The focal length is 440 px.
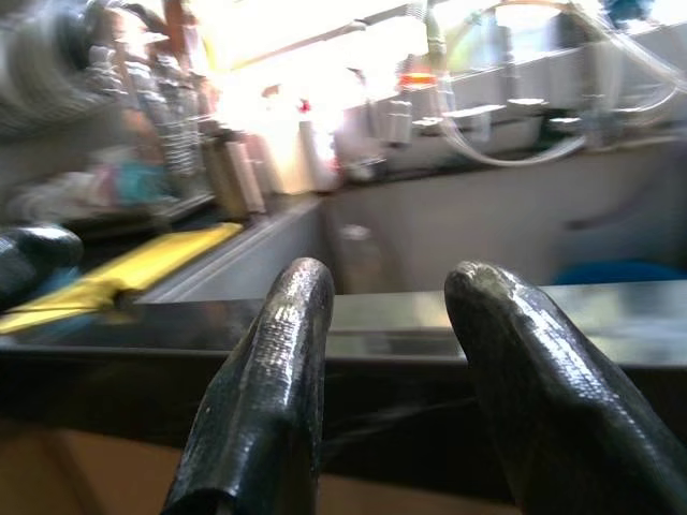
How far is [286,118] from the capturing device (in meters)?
0.76

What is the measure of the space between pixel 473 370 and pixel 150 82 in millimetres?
738

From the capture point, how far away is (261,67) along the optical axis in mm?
805

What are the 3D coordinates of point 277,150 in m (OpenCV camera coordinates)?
(-0.122, -0.183, 0.780)

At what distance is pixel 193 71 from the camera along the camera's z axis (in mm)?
719

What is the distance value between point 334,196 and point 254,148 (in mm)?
215

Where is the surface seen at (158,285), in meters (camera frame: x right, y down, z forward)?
(-0.212, 0.041, 0.482)

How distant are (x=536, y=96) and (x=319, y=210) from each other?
378 millimetres

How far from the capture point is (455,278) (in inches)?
3.80

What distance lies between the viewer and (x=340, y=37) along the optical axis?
2.369 ft

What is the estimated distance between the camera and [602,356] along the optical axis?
0.06 m

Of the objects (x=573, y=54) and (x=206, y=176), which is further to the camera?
(x=206, y=176)

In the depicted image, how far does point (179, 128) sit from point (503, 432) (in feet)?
2.50

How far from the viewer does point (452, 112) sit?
668 millimetres

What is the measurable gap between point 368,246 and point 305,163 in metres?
0.18

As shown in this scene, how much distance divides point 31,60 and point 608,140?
834mm

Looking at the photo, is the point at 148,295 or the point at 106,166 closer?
the point at 148,295

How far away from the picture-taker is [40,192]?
813mm

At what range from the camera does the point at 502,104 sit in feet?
2.02

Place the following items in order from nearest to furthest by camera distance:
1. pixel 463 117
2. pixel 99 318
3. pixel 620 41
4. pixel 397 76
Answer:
1. pixel 99 318
2. pixel 620 41
3. pixel 463 117
4. pixel 397 76

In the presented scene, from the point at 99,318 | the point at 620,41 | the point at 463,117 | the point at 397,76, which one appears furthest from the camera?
the point at 397,76

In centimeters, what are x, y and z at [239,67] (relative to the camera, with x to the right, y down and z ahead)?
(-20.0, -35.2, 81.2)

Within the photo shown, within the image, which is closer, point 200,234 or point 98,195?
point 200,234
